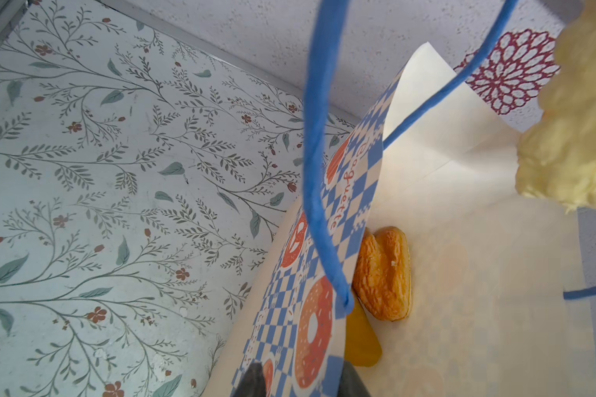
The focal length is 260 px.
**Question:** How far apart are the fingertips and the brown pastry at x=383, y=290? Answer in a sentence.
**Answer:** Measured at the fingertips, my distance to the brown pastry at x=383, y=290 is 22 cm.

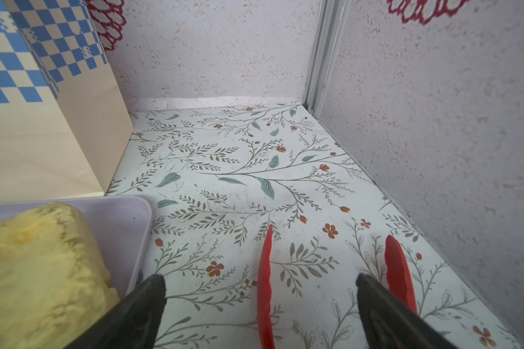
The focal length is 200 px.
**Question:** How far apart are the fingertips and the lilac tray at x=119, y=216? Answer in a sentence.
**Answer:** Measured at the fingertips, my distance to the lilac tray is 19 cm.

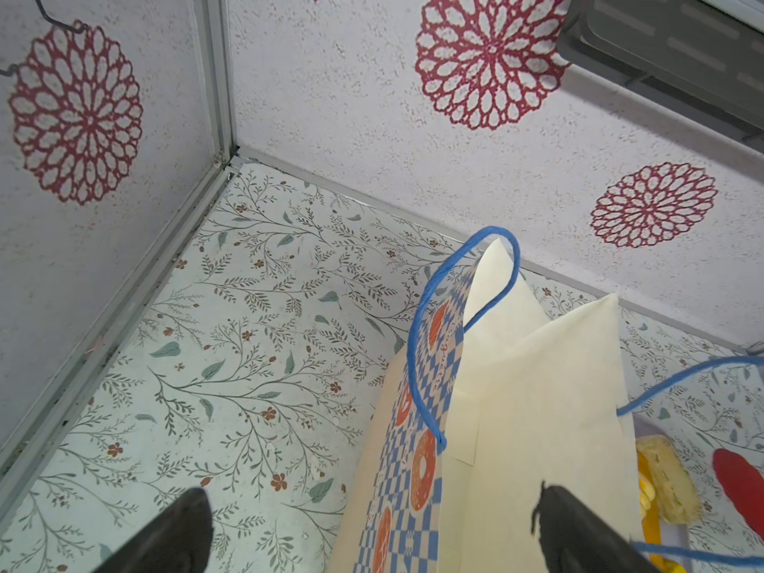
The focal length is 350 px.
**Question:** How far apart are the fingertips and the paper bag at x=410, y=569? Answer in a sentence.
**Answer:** Measured at the fingertips, my distance to the paper bag is 13 cm.

